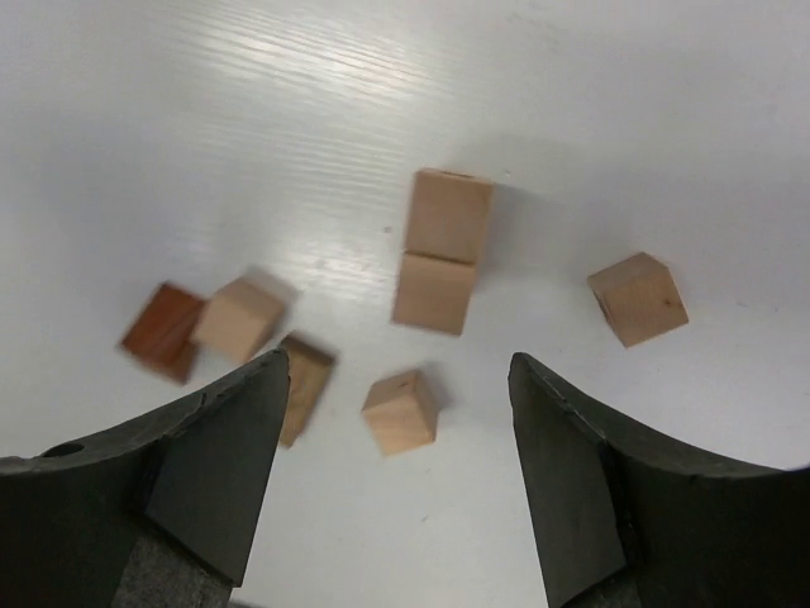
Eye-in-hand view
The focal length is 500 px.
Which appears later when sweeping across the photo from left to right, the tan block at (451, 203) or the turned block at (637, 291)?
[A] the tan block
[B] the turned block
[B]
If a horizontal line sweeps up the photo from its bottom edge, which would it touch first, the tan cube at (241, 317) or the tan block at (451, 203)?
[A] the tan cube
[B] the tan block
[A]
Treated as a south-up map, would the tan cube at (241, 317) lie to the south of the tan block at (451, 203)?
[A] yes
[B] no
[B]
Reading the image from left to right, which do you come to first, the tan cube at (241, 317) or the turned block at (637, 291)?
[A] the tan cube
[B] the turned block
[A]
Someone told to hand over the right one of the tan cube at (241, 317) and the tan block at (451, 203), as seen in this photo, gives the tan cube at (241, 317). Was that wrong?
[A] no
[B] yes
[B]
